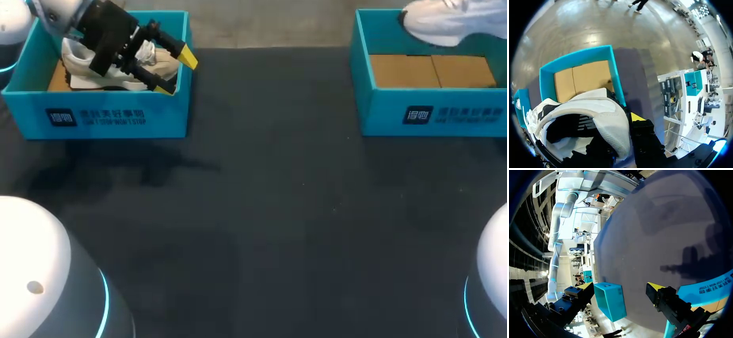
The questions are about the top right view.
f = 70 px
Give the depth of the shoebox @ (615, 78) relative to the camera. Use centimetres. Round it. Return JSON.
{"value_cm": 29}

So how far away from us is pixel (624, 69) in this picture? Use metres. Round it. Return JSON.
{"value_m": 0.42}

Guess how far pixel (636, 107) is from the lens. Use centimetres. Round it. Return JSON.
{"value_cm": 43}

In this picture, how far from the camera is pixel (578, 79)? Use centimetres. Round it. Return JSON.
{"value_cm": 33}

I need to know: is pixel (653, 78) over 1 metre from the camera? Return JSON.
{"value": false}

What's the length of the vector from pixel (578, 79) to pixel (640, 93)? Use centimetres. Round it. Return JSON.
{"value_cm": 36}

